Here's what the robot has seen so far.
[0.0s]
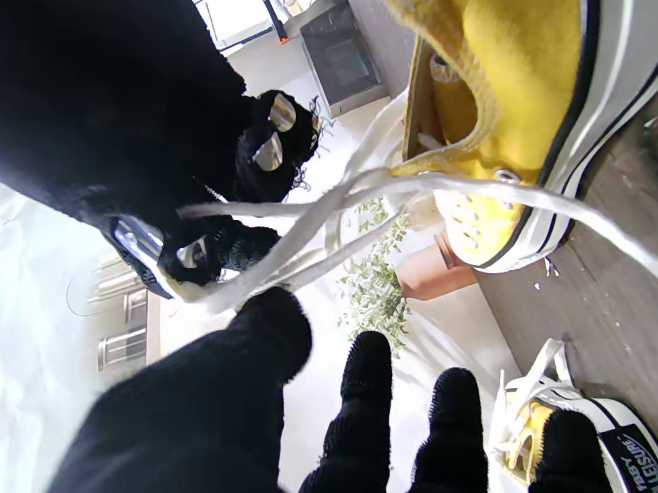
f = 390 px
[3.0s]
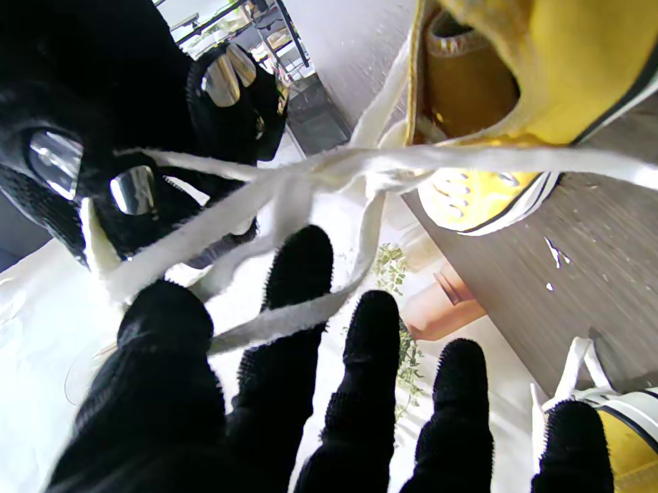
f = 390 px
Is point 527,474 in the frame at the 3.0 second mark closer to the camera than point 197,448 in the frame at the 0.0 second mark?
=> no
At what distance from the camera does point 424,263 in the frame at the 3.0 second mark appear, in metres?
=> 0.598
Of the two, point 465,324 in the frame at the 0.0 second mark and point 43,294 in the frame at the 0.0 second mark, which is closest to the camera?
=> point 465,324 in the frame at the 0.0 second mark
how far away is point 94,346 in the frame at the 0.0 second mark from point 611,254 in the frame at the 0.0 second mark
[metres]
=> 0.790
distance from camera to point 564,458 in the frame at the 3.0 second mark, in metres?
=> 0.095
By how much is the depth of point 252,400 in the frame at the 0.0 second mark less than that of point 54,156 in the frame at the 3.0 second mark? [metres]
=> 0.033
